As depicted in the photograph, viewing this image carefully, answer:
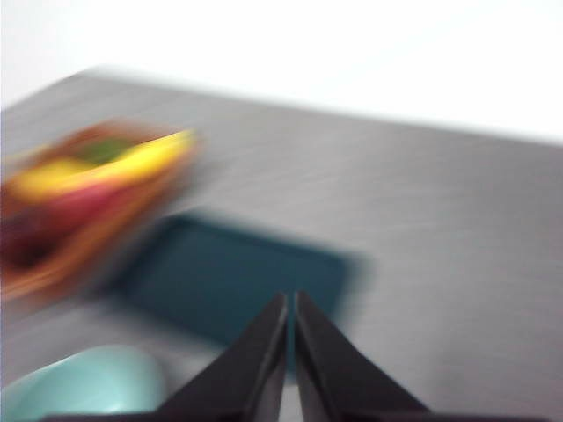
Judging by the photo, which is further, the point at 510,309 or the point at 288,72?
the point at 288,72

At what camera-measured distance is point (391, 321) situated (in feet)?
1.354

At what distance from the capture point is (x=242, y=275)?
461mm

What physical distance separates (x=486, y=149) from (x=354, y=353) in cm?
65.2

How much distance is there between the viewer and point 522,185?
57.5cm

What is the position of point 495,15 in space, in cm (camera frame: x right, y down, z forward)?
(29.9, -28.1, 57.3)

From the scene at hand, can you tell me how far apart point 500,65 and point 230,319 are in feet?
1.801

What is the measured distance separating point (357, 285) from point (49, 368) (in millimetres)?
303

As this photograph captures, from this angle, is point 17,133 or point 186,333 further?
point 17,133

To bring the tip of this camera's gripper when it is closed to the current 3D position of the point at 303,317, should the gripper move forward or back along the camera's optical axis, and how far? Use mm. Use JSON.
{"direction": "back", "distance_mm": 22}

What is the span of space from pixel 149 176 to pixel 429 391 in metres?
0.423

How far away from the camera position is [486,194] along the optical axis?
562mm

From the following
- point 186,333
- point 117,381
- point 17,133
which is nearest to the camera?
point 117,381

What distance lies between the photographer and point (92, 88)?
86.2 cm

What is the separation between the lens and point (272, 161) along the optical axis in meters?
0.642

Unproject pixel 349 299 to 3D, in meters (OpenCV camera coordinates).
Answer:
(0.067, 0.098, 0.434)

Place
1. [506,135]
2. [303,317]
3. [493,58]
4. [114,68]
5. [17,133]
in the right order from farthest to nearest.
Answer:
[114,68], [17,133], [506,135], [493,58], [303,317]

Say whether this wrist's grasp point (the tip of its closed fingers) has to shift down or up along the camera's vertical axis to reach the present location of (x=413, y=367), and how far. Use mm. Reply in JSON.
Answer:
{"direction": "down", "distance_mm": 119}

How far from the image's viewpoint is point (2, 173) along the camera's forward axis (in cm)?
63.8

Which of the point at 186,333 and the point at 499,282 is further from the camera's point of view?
the point at 499,282

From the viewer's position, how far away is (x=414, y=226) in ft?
1.701

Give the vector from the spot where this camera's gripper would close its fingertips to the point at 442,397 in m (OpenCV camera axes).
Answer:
(0.135, 0.137, 0.229)

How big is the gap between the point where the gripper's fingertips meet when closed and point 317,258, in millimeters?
355

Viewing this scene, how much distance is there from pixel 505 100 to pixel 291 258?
44.8 centimetres

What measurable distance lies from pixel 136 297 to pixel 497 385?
371mm

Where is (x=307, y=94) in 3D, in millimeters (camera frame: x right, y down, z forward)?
(37, -223, 766)

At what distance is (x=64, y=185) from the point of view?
49.3 centimetres
